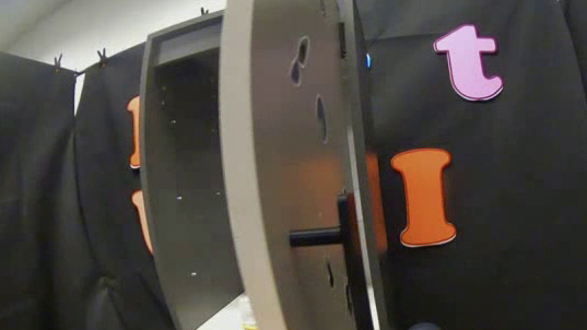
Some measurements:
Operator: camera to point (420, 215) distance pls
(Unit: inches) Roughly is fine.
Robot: 36
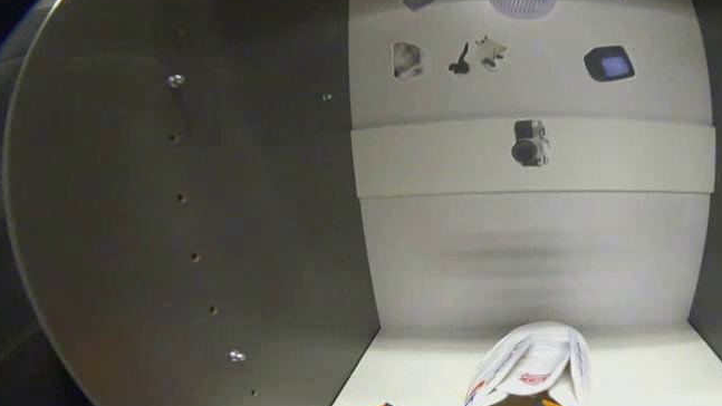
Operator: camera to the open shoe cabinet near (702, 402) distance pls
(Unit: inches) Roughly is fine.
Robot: 5
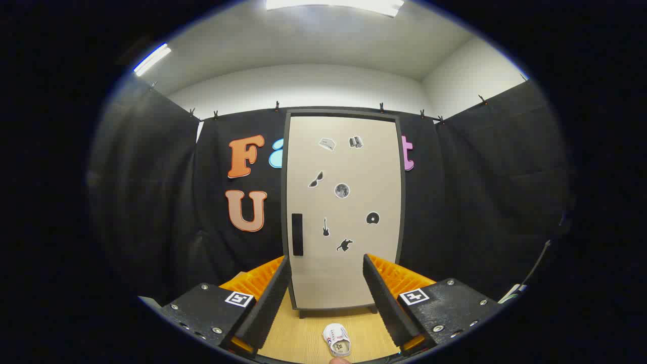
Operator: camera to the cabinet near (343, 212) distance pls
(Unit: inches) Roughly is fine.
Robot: 20
